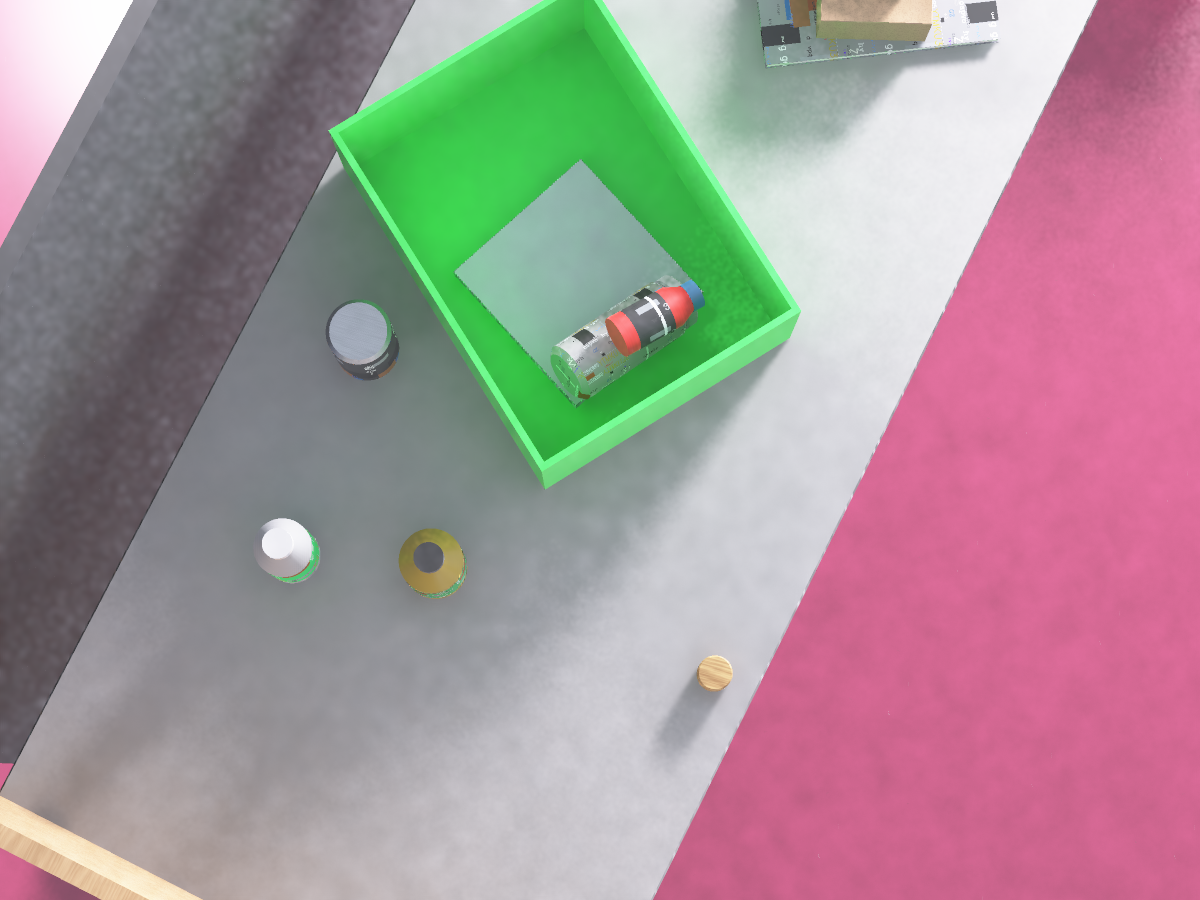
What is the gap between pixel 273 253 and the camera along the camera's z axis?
3638 millimetres

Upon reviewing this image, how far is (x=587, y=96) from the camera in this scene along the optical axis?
3.02m

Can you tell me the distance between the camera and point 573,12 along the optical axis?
2.95 meters

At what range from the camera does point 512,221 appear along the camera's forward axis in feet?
9.80

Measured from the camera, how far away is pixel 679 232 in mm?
3007

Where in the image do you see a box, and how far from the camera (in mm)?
(564, 265), 2982 mm

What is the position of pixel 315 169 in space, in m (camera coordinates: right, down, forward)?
(-0.359, -0.354, 3.638)

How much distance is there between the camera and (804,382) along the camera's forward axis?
9.815 feet

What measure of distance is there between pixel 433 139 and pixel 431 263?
0.433 feet

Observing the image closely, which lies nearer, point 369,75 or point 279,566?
point 279,566

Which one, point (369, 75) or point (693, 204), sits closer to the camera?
point (693, 204)

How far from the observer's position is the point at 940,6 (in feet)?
9.92

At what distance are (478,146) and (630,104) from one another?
16.6cm

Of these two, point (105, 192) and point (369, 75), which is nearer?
point (105, 192)

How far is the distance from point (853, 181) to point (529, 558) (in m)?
0.52

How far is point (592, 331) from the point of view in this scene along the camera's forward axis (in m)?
2.89

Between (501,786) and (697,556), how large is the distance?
310mm

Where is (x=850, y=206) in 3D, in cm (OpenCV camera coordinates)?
(26.2, -25.5, 301.4)
